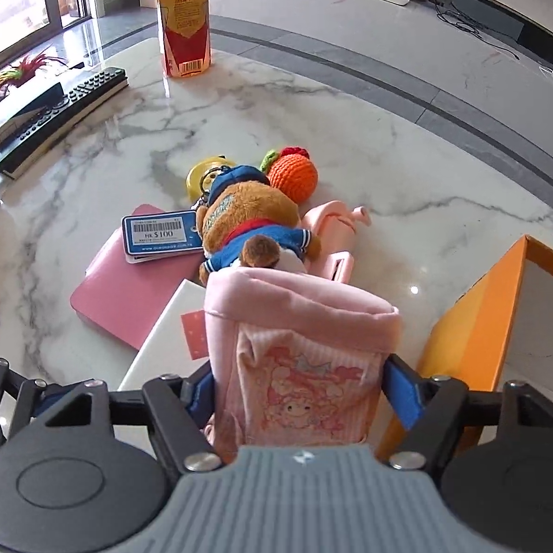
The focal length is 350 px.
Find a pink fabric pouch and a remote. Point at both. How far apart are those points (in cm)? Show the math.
Pink fabric pouch: pixel (307, 365), depth: about 11.0 cm
Remote: pixel (56, 118), depth: about 29.5 cm
Difference in the image plane: about 36.1 cm
Depth difference = 29.5 - 11.0 = 18.5 cm
Total distance = sqrt(difference in the image plane^2 + depth difference^2) = sqrt(36.1^2 + 18.5^2) = 40.6 cm
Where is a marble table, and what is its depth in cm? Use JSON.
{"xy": [358, 141], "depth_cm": 35.5}
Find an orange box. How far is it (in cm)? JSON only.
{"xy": [475, 332], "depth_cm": 16.1}
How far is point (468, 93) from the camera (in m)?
1.227
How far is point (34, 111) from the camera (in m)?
0.294
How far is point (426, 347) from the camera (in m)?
0.237
